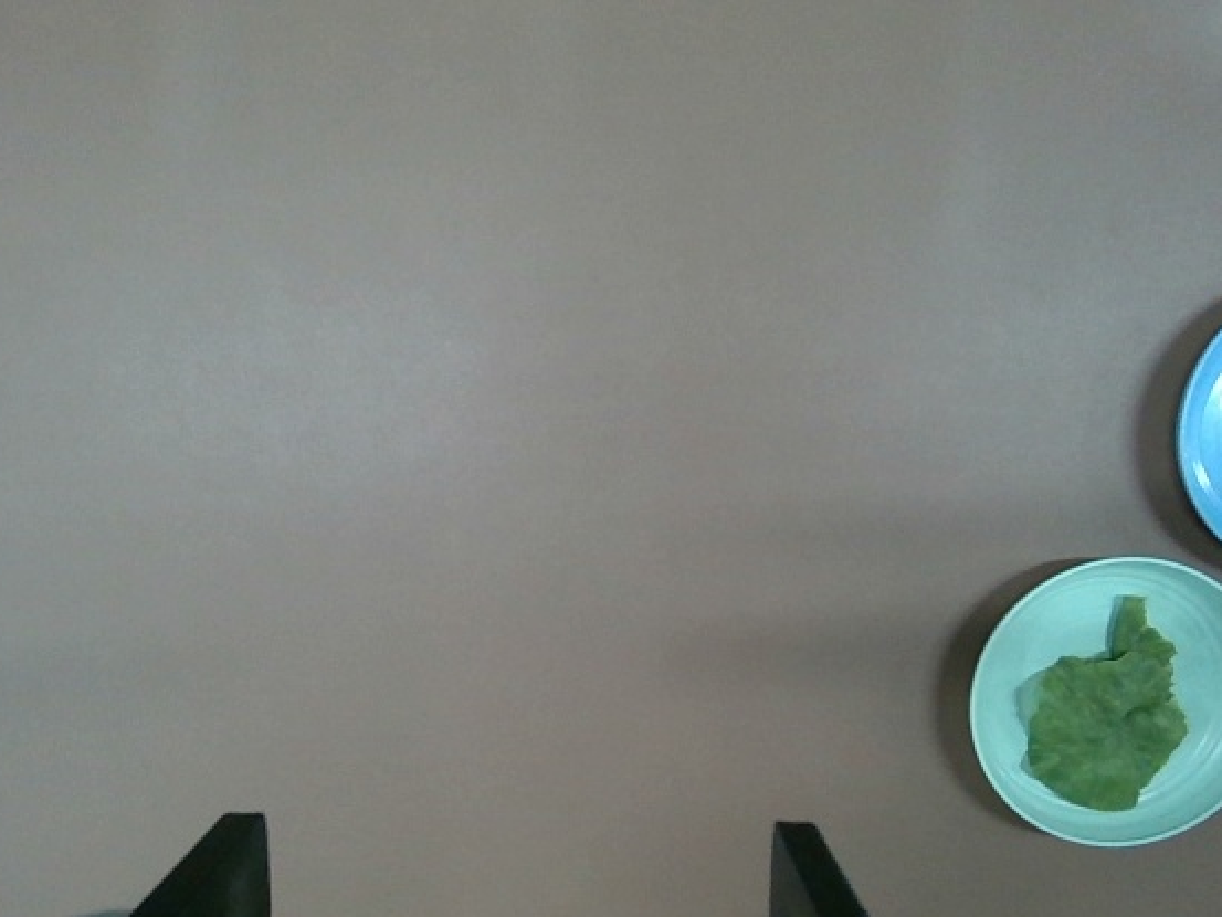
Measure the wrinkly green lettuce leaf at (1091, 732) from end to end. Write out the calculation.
Actual size ~ 12.7 cm
Endpoints: (1050, 788), (1163, 638)
Size in pixels = sqrt((1163 - 1050)**2 + (788 - 638)**2) = 188 px
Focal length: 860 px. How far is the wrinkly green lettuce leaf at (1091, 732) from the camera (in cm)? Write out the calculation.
Depth = focal length * actual size / size in pixels = 860 * 12.7 / 188 = 58.1 cm
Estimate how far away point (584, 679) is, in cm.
60.0
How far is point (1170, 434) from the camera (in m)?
0.568
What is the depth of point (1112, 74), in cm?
54.1
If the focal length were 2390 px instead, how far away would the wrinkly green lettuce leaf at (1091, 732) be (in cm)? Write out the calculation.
Depth = focal length * actual size / size in pixels = 2390 * 12.7 / 188 = 161.5 cm
